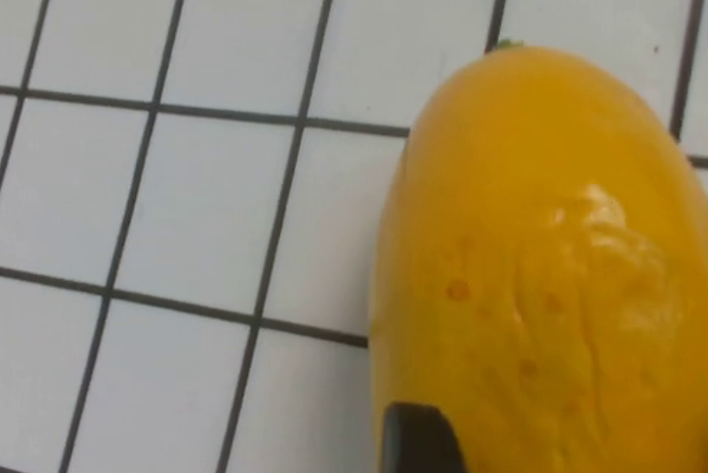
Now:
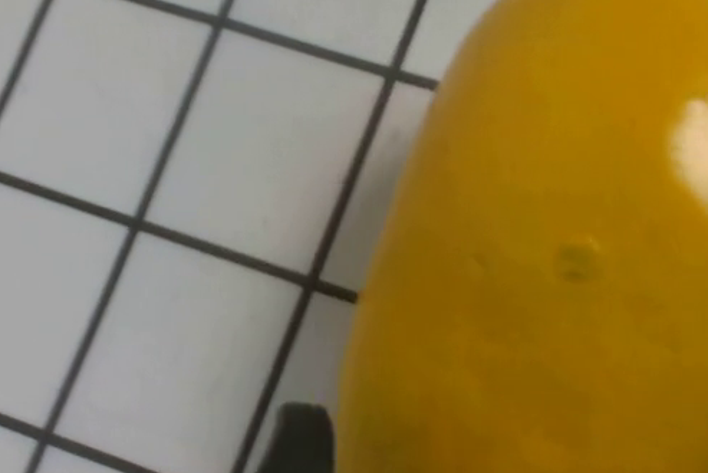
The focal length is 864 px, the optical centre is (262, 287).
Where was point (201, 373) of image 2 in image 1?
[337, 453]
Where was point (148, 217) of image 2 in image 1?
[265, 314]
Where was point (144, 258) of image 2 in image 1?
[264, 353]
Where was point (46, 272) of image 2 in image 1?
[184, 377]
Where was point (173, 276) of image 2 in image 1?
[296, 365]
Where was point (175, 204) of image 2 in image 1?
[285, 298]
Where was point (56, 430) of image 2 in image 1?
out of view
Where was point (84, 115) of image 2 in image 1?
[195, 229]
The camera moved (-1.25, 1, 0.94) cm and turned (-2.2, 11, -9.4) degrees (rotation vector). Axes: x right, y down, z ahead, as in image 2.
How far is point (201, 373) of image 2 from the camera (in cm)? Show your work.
In image 1: (337, 453)
Lens distortion: small
Without the rotation = (337, 453) rotated by (2.2, -11, 9.4) degrees = (146, 416)
Parallax in x = 146 - 201 = -55 px
Pixels from centre = 146 - 262 = -116 px
Depth = (focal length * move right - pixels from centre * move ahead) / parallax = (864 * (-1.25) - (-116) * 0.94) / (-55) = (-1080 - (-109.04)) / (-55) = -970.96 / (-55) = 17.7 cm
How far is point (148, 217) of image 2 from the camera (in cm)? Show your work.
In image 1: (265, 314)
Lens distortion: small
Without the rotation = (265, 314) rotated by (2.2, -11, 9.4) degrees = (96, 267)
Parallax in x = 96 - 148 = -52 px
Pixels from centre = 96 - 262 = -166 px
Depth = (focal length * move right - pixels from centre * move ahead) / parallax = (864 * (-1.25) - (-166) * 0.94) / (-52) = (-1080 - (-156.04)) / (-52) = -923.96 / (-52) = 17.8 cm
